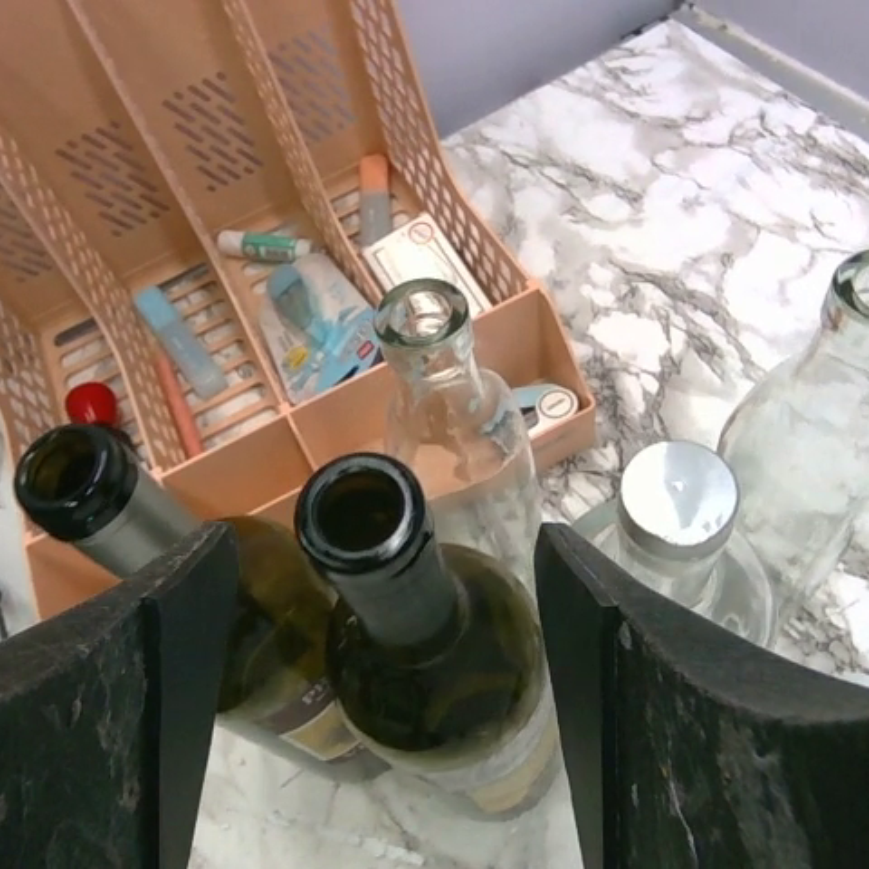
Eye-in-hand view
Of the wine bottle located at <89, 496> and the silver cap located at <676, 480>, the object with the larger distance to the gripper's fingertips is the silver cap.
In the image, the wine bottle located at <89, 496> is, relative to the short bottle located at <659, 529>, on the left.
